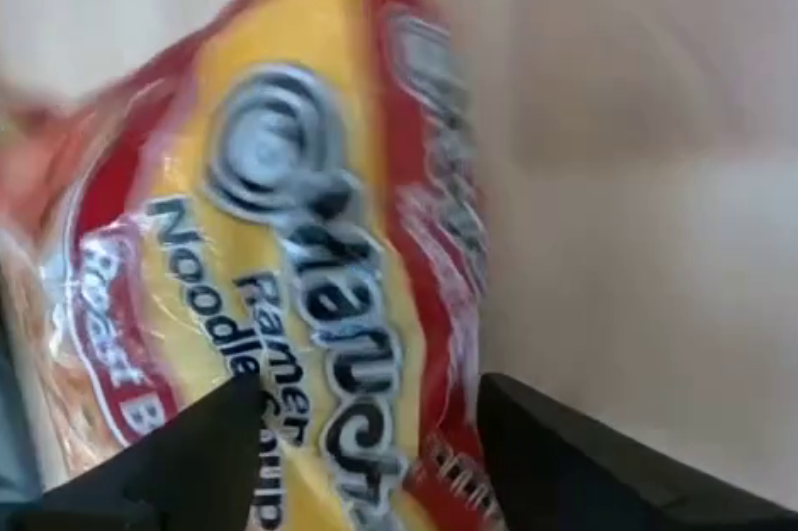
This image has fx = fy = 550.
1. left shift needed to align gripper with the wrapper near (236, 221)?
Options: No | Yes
Yes
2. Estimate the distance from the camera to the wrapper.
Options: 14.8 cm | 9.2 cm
9.2 cm
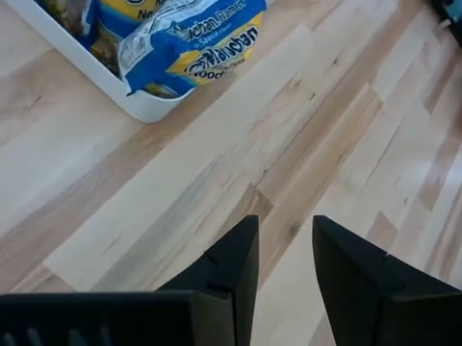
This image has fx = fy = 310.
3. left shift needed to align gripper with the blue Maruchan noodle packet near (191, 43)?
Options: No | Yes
Yes
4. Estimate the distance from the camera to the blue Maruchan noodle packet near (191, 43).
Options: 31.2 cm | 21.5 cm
21.5 cm
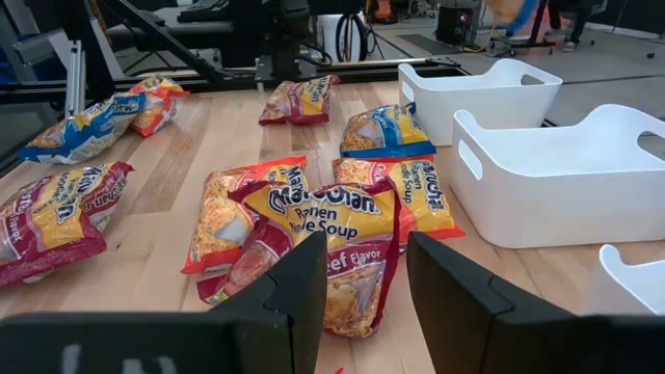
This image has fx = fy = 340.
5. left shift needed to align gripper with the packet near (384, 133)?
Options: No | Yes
No
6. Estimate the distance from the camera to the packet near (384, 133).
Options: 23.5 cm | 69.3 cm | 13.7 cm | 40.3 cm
40.3 cm
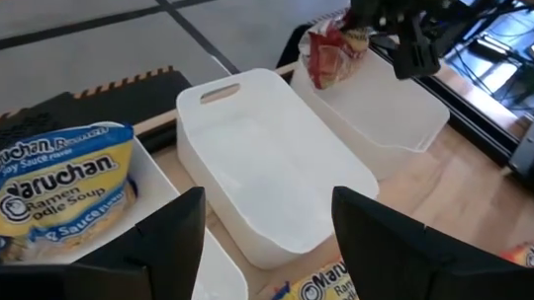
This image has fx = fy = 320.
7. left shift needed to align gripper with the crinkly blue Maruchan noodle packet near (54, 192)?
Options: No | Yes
Yes
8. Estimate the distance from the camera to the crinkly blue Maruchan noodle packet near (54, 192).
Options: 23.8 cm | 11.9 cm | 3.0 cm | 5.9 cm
23.8 cm
